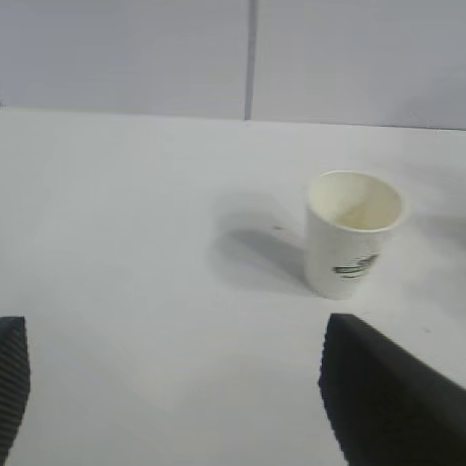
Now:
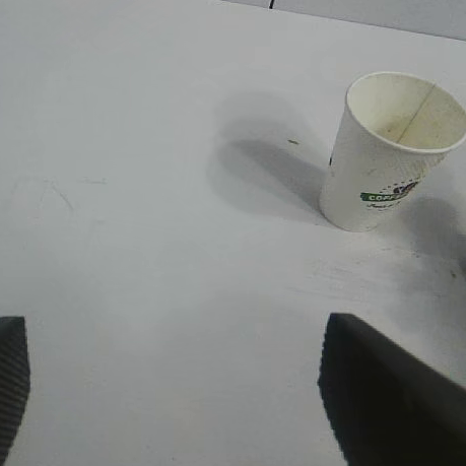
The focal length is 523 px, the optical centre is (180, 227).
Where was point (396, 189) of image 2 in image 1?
[360, 262]
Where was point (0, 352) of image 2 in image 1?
on the gripper
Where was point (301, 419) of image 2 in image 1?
[301, 463]
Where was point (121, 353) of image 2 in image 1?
[147, 419]
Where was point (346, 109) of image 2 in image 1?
[307, 202]
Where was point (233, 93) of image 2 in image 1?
[225, 193]
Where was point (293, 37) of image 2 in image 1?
[273, 141]
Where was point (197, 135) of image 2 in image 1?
[198, 231]
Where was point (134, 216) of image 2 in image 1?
[150, 304]
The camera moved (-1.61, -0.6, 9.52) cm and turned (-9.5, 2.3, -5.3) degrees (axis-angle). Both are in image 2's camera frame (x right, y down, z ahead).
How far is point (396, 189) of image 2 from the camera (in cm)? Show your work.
In image 1: (360, 262)
Lens distortion: small
Without the rotation = (360, 262) rotated by (9.5, -2.3, 5.3) degrees = (337, 191)
Disparity in x = 337 − 396 = -59 px
Pixels from centre = 337 − 180 = 157 px
Depth = (focal length × move right − pixels from centre × move ahead) ÷ disparity = (523 × (-1.61) − 157 × 9.52) ÷ (-59) = (-842.03 − 1494.64) ÷ (-59) = -2336.67 ÷ (-59) = 39.6 cm
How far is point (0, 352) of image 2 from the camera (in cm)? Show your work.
In image 1: it moves with the camera, so can't triangulate
Depth ≈ 10.4 cm
